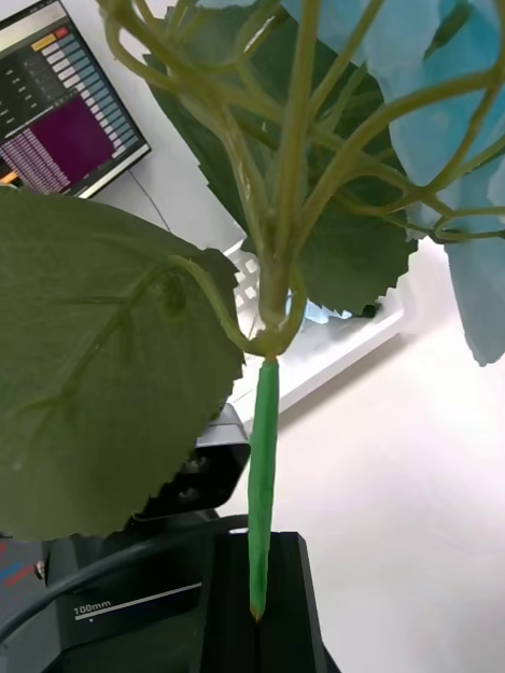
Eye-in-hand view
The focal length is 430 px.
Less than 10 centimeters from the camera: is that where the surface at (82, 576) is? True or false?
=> false
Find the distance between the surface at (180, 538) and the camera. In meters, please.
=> It's 0.175 meters away.
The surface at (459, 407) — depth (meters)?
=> About 0.451 meters.
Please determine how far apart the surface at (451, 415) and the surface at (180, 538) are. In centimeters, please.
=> I get 36.5 centimeters.
